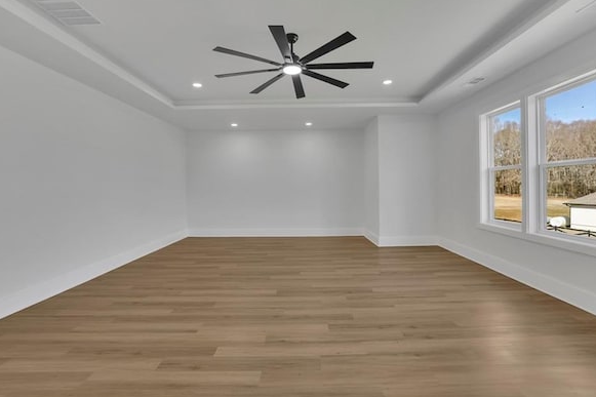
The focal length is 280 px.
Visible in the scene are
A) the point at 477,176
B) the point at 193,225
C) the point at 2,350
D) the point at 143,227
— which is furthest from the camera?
the point at 193,225

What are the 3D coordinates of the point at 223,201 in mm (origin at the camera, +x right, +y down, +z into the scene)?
(-1847, 75, 6991)

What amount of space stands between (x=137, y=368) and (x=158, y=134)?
480 cm

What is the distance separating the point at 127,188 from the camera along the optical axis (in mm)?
4697

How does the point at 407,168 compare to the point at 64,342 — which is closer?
the point at 64,342

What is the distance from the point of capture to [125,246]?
15.2 feet

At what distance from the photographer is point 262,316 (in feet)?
8.60

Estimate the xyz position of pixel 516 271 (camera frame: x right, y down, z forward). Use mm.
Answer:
(2760, 919, 3450)

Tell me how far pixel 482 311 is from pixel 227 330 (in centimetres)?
236

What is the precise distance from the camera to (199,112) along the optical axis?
17.3 feet

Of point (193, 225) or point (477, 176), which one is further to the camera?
point (193, 225)

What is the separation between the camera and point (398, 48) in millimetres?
3140

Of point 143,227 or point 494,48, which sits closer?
point 494,48

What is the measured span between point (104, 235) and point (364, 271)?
3788 millimetres

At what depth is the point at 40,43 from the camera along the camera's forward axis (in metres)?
2.73

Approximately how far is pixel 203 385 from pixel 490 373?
1800 mm

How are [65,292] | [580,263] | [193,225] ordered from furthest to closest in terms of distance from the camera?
[193,225] > [65,292] > [580,263]

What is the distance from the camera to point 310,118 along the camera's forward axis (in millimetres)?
5693

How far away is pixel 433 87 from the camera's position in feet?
14.4

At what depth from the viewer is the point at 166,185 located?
19.8 feet

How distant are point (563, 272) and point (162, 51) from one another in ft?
16.3

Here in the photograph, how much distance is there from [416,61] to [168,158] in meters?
5.11

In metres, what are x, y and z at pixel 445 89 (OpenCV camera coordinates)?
(2.18, -1.60, 4.02)
